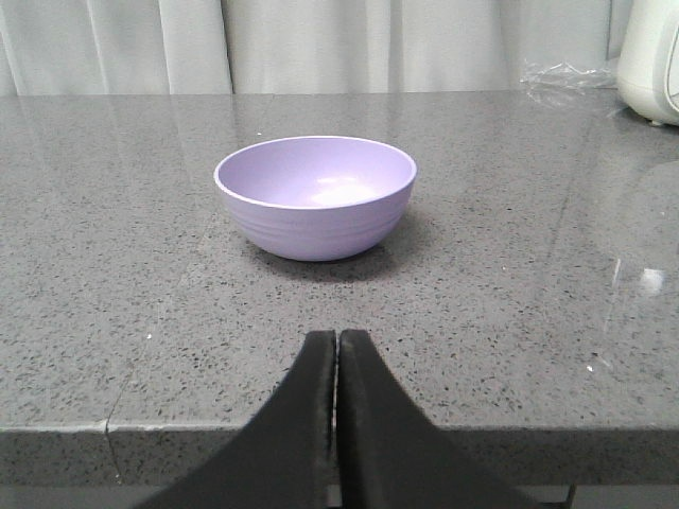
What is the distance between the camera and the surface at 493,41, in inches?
30.7 inches
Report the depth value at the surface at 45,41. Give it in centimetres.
78.2 centimetres
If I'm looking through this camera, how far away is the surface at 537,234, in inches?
15.3 inches
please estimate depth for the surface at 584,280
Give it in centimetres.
33.5 centimetres
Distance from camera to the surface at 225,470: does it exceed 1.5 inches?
Yes
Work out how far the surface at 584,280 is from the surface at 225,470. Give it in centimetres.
31.8 centimetres
